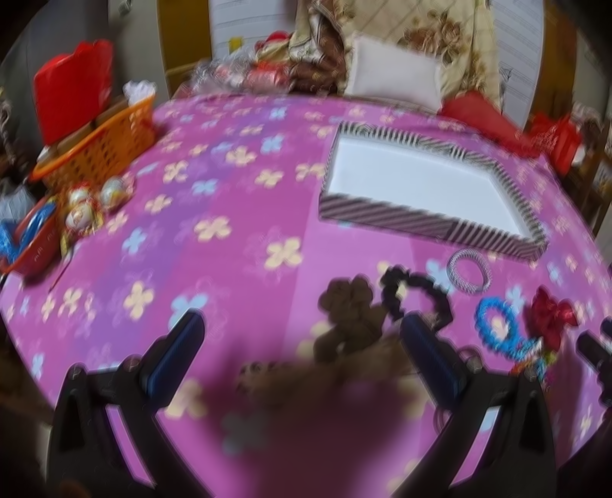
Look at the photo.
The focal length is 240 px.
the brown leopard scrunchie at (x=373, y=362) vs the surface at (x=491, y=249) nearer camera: The brown leopard scrunchie at (x=373, y=362).
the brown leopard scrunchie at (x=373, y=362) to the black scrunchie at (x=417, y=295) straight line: 99mm.
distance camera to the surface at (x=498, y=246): 218mm.
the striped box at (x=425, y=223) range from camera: 227mm.
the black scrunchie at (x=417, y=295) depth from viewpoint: 199mm.
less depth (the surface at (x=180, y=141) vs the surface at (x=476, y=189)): The surface at (x=476, y=189).
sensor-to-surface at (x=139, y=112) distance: 344mm.
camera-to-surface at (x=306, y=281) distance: 211mm.
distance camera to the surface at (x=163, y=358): 66mm.
